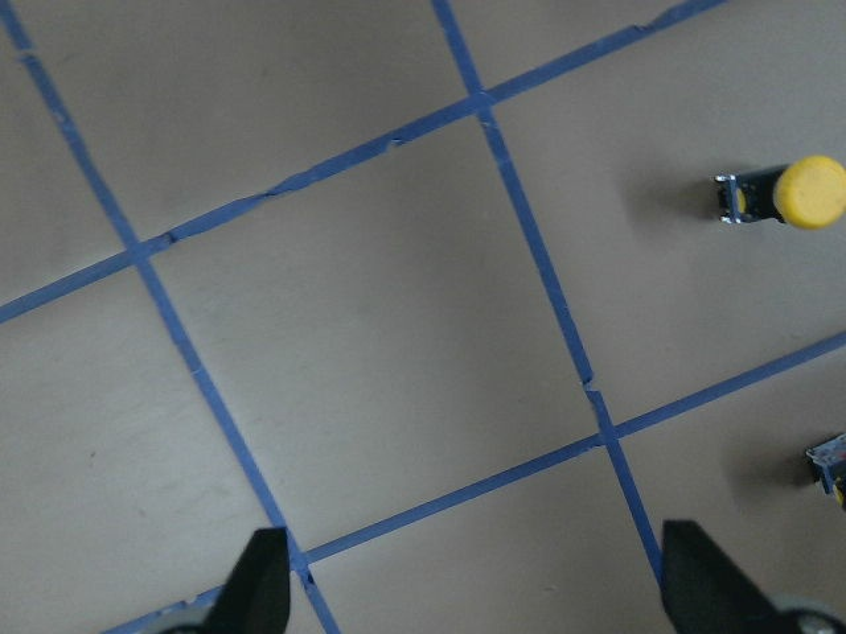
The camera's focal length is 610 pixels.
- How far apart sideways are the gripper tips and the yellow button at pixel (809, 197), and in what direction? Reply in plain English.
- 20.4 cm right to line up with the yellow button at pixel (809, 197).
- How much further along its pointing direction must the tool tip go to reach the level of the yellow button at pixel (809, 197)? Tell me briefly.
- Around 19.9 cm forward.
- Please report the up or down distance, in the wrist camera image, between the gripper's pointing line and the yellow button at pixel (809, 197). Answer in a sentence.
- Jog 10.4 cm up.
